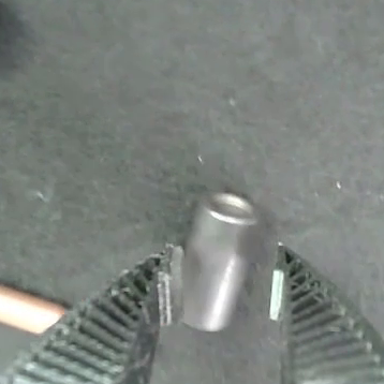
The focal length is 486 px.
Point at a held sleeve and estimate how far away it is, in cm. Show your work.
Position in the image: (217, 257)
Edge pixels: (197, 328), (238, 196)
Apparent size = √((238 − 197)² + (328 − 196)²) = 138 px
True size ≈ 3.8 cm
Depth = focal length × true size ÷ apparent size = 486 × 3.8 ÷ 138 = 13.4 cm
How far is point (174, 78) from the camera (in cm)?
12.8
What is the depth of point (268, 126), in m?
0.13
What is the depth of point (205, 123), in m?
0.13
